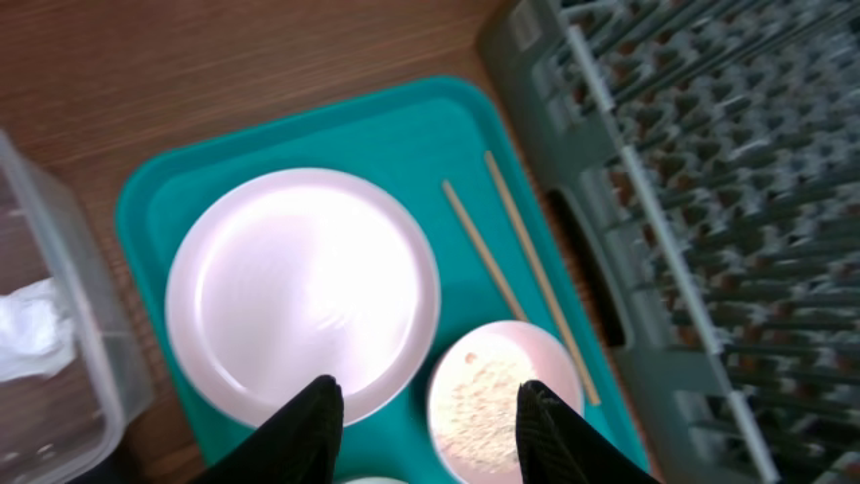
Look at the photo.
fingertips → the white plate at pixel (303,283): 248 millimetres
